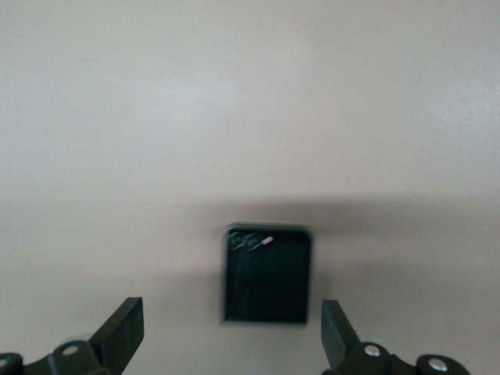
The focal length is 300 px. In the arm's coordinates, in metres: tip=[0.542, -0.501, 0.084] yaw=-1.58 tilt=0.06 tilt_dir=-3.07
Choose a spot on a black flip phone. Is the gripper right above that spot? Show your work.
Black flip phone: at (267, 275)
Spot straight below the gripper: (239, 249)
Error right in the image ~ 0.023 m
Error up in the image ~ -0.023 m
Image right, in the arm's axes = (cos(yaw), sin(yaw)) = (cos(-1.58), sin(-1.58)) = (-0.009, -1.000)
Image up, in the arm's axes = (-sin(yaw), cos(yaw)) = (1.000, -0.009)
Move = error right * image right + error up * image up = 0.023 * (-0.009, -1.000) + (-0.023) * (1.000, -0.009) = (-0.023, -0.023) m
Goal = tip + move = (0.542, -0.501) + (-0.023, -0.023) = (0.519, -0.524) m
Length of the move = sqrt((-0.023)**2 + (-0.023)**2) = 0.033 m
Lined up (within 0.02 m)? 0.033 >= 0.02, so no
